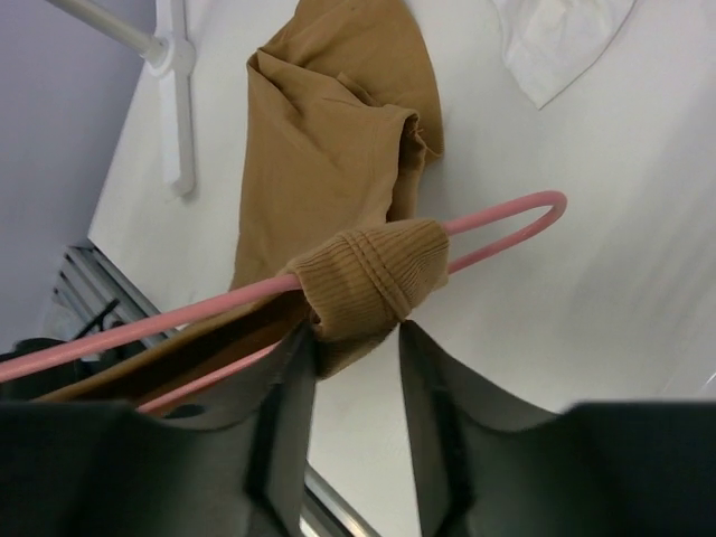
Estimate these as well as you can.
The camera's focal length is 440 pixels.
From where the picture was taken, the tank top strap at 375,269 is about 5.0in away.
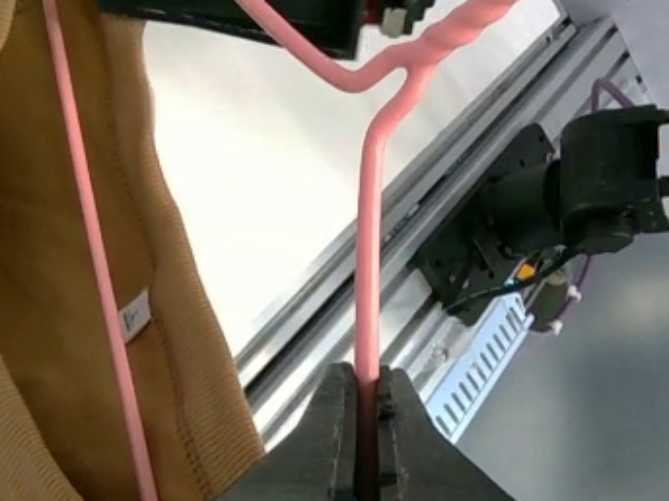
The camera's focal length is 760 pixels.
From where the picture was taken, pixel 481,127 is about 23.9in away.
